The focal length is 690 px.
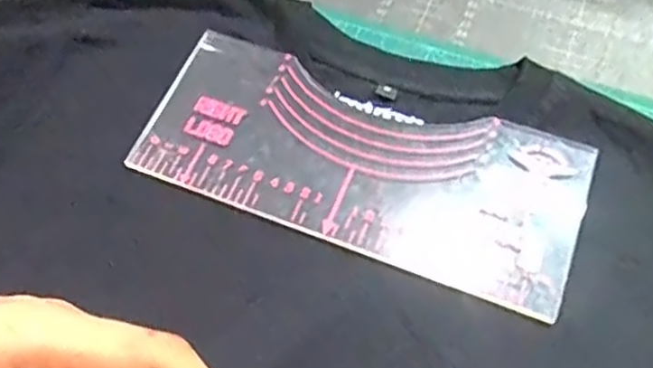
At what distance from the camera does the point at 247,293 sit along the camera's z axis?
368 mm

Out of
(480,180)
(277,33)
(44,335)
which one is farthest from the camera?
(277,33)

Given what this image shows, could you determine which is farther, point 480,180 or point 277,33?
point 277,33

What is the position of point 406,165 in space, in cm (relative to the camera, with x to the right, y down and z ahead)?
(4.7, -1.1, 41.7)

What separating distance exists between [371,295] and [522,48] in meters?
0.213

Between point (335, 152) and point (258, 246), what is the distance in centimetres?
7.7

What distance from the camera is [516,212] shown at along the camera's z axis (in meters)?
0.404

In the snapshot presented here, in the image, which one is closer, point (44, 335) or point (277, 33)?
point (44, 335)

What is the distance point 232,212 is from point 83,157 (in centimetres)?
10.5

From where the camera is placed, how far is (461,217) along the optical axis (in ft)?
1.314

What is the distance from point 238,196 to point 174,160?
0.048 metres

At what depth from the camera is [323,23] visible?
477 millimetres

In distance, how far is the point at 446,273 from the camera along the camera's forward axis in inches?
15.13

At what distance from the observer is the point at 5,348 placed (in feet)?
0.607

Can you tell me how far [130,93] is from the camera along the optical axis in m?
0.429

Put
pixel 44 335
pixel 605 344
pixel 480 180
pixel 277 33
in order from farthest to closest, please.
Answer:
1. pixel 277 33
2. pixel 480 180
3. pixel 605 344
4. pixel 44 335

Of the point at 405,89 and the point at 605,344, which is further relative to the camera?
the point at 405,89

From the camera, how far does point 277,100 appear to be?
0.435 metres

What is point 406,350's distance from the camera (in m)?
0.362

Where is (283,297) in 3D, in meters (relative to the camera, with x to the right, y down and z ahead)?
(-0.023, 0.061, 0.371)

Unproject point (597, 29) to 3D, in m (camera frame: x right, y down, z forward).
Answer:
(0.185, -0.106, 0.494)

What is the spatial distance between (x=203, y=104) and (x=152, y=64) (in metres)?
0.045

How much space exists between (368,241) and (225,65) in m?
0.152
